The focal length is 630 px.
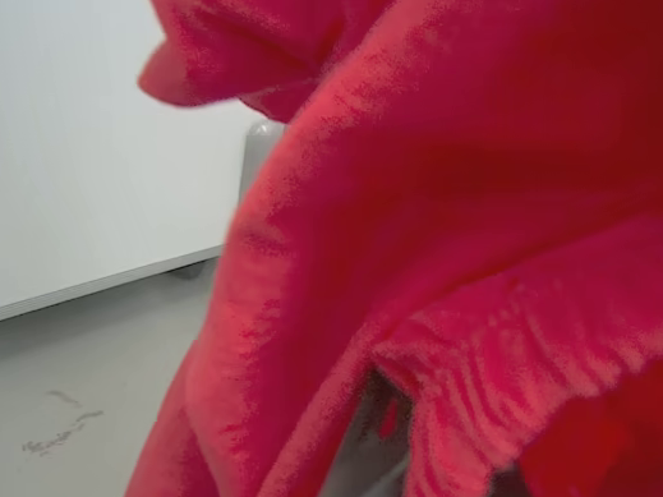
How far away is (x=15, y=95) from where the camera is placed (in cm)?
55.0

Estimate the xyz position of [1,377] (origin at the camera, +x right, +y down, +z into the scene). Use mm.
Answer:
(-342, 137, 679)

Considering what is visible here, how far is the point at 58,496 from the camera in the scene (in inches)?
23.27

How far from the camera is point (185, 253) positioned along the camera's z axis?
0.801 metres

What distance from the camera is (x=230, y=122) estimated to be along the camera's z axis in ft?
2.341

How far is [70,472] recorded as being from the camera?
2.010 ft

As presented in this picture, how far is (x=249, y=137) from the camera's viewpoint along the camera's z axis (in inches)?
28.79

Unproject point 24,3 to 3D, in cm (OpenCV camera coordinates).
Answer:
(-22.9, -18.3, 51.1)

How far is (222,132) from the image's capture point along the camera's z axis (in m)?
0.715

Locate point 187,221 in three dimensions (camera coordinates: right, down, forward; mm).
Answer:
(-167, -29, 766)

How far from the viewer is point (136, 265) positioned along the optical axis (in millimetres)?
757

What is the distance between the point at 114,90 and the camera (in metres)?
0.604
